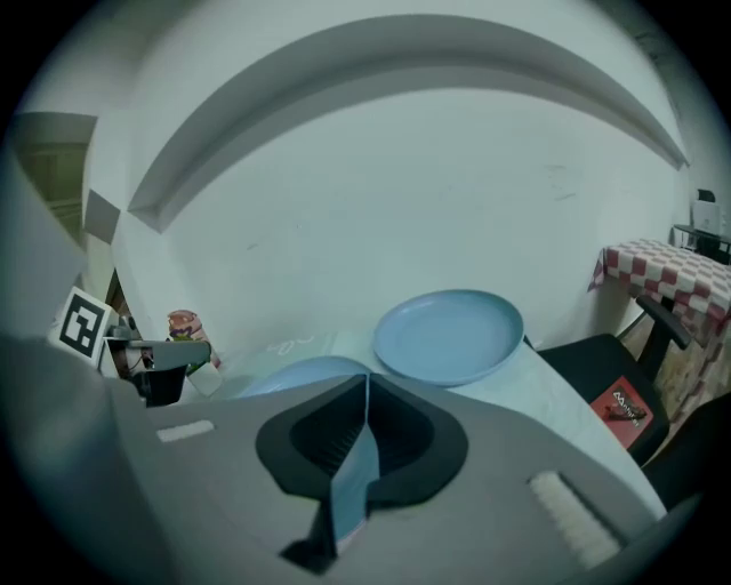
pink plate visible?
No

Find a plate. Give the pixel, then the depth in inches.
x=447, y=335, 11.3 inches

How far away from the viewer does the spot at pixel x=456, y=337 sit?
The spot at pixel x=456, y=337 sits about 10.8 inches away.

